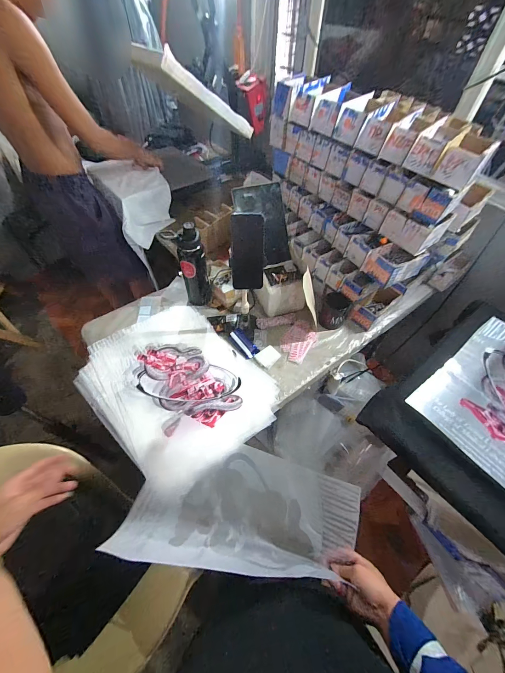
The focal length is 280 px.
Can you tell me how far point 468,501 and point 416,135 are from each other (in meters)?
0.881

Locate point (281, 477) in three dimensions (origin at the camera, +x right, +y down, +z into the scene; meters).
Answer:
(0.070, 0.341, 0.622)

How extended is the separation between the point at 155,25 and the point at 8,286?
6.543ft

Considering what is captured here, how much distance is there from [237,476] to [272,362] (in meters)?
0.357

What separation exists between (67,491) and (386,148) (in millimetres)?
1112

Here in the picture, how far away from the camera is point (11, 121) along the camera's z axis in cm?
111.6

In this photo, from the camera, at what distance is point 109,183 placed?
1389 millimetres

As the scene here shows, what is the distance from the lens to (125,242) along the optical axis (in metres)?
1.417

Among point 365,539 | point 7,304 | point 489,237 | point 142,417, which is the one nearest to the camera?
point 142,417

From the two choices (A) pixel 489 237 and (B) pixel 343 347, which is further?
(A) pixel 489 237

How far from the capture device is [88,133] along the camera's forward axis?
1.148 meters

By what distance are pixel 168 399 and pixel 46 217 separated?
134.5cm

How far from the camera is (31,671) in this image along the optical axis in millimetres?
294

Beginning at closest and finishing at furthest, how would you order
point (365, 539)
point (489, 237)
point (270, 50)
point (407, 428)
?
point (407, 428)
point (489, 237)
point (365, 539)
point (270, 50)

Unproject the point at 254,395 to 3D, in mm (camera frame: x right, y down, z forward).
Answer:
(9, 181, 792)

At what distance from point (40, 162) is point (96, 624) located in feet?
5.259

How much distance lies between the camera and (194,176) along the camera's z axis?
1.420m

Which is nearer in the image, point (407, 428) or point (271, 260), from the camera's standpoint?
point (407, 428)

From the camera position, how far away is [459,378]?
2.259ft

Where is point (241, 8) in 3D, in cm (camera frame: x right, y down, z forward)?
(-4.7, -159.0, 149.8)

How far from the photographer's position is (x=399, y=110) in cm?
105.3

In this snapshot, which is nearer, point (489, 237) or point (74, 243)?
point (489, 237)

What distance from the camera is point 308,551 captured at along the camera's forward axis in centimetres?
54.7
